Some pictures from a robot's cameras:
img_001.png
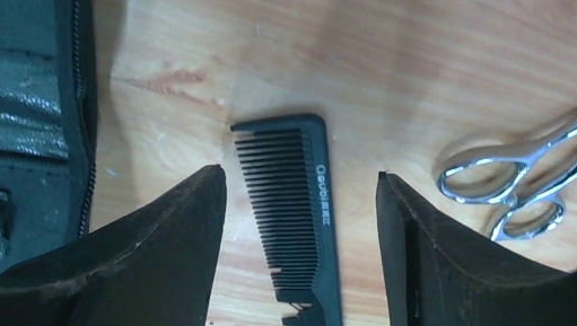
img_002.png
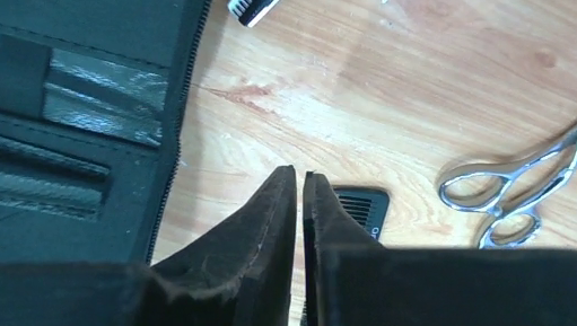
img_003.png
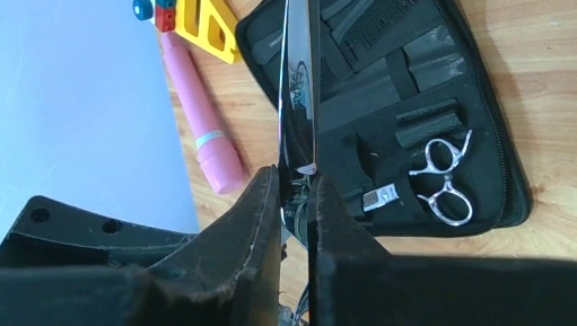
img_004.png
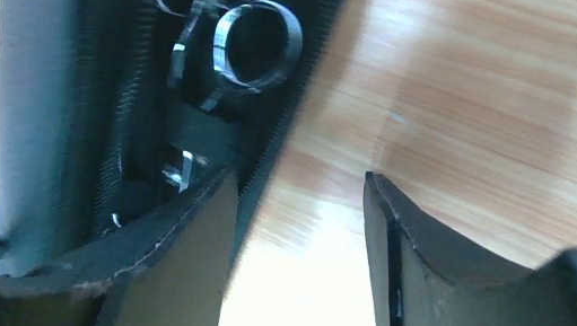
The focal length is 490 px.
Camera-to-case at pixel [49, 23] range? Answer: It's roughly 15.0 centimeters from the lens.
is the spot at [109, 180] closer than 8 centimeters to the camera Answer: No
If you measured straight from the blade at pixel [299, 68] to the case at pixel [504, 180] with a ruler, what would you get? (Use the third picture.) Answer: 18.6 centimeters
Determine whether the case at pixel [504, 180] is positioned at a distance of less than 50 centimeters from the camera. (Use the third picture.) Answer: Yes
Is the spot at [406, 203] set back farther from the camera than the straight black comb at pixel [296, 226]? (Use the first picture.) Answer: No
